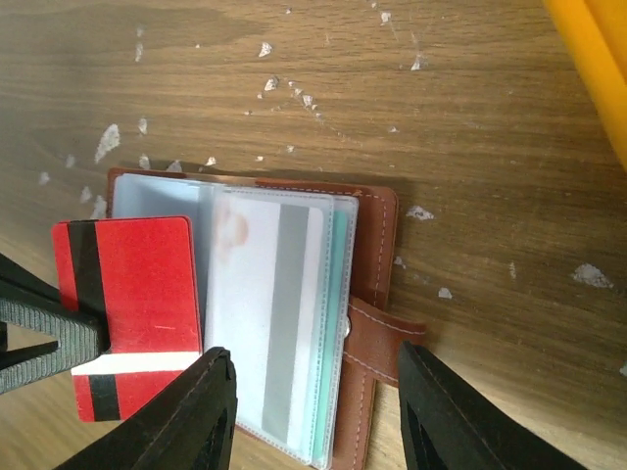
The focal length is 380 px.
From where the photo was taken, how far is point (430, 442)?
0.260 feet

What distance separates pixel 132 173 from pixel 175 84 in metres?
0.048

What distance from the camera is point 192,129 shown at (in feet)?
0.583

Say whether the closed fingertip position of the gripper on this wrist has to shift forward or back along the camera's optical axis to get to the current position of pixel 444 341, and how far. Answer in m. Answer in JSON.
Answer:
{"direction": "forward", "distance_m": 0.025}

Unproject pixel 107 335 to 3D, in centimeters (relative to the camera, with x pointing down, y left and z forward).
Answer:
(4.1, 8.6, 15.8)

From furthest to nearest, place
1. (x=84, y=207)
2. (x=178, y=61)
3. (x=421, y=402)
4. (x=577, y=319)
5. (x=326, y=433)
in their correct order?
1. (x=84, y=207)
2. (x=178, y=61)
3. (x=326, y=433)
4. (x=577, y=319)
5. (x=421, y=402)

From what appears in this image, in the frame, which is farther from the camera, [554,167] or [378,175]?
[378,175]

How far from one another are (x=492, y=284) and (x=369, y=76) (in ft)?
0.262

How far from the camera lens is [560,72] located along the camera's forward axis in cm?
10.4

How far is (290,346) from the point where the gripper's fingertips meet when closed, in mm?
40

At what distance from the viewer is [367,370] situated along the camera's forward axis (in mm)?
124

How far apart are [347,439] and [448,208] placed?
88mm

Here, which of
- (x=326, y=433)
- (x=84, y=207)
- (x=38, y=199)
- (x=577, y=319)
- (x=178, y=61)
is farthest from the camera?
(x=38, y=199)

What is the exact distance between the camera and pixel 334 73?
13.9cm

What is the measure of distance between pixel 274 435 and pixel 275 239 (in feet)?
0.236

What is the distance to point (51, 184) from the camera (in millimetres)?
245

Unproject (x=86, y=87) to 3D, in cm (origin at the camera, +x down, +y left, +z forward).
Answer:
(-8.8, 13.4, 22.3)

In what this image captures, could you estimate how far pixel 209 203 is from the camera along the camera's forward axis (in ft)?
0.521

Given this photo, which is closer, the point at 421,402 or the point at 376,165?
the point at 421,402

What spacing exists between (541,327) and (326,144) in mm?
91

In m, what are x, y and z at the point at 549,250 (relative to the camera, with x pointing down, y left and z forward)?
(0.004, -0.065, 0.106)

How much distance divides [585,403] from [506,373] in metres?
0.020

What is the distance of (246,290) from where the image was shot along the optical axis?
0.481 feet

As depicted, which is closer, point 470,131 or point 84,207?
point 470,131

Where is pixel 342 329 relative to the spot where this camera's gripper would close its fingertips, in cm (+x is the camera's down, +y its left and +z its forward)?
(-0.2, -0.8, 3.0)

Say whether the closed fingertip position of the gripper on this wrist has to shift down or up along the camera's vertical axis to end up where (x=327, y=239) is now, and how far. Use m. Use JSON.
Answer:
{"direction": "up", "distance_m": 0.032}

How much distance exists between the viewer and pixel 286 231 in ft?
0.442
